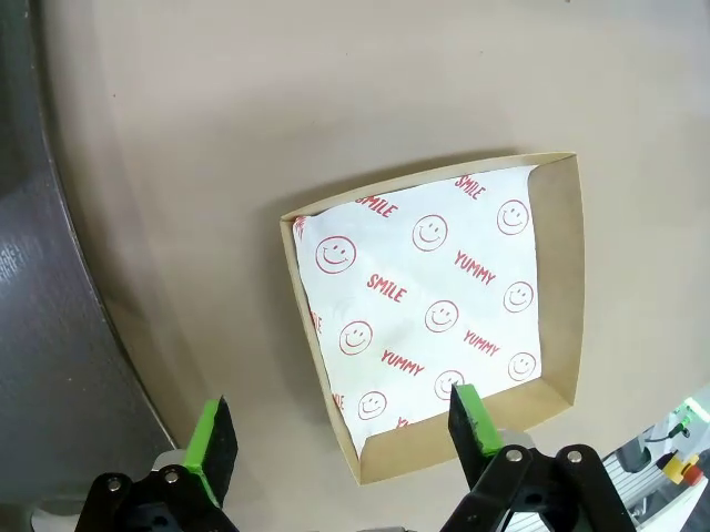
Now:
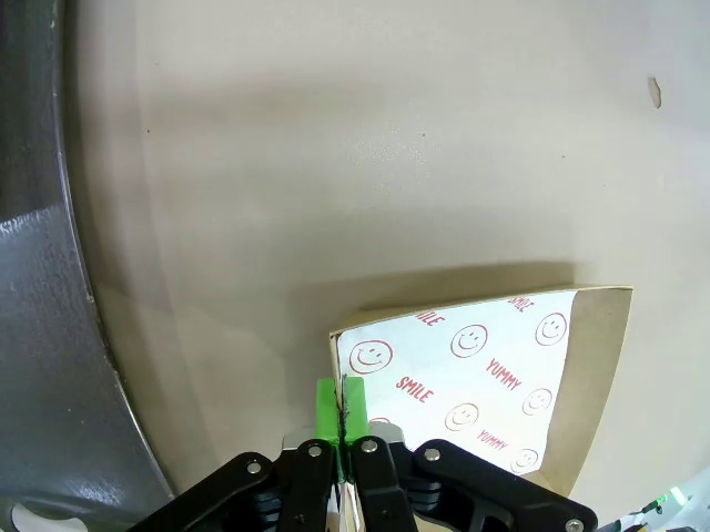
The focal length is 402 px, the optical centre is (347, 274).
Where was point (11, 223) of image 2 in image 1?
[0, 204]
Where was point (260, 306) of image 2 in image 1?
[227, 230]
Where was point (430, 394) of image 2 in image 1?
[404, 292]
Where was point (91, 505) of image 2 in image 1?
hidden
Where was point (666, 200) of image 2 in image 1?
[594, 82]
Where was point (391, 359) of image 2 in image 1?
[355, 256]
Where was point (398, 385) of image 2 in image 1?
[369, 284]
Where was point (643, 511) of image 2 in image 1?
[670, 436]
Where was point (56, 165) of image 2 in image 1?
[35, 141]
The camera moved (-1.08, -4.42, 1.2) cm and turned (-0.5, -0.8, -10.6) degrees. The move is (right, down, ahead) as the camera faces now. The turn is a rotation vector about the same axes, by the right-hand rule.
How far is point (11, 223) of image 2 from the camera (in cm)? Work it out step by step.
Same point in image 1: (0, 204)
Lens distortion: too large to triangulate
Depth by eye ≈ 13.4 cm
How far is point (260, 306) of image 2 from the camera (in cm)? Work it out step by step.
Same point in image 1: (227, 230)
Lens distortion: small
Corrected for the turn = (227, 230) rotated by (0.5, 0.8, 10.6) degrees = (243, 206)
Shift in y = 206 − 306 = -100 px
Pixels from centre = 206 − 274 = -68 px
Depth = (focal length × move down − pixels from centre × move ahead) ÷ shift = (402 × (-4.42) − (-68) × 1.2) ÷ (-100) = (-1776.84 − (-81.6)) ÷ (-100) = -1695.24 ÷ (-100) = 17.0 cm
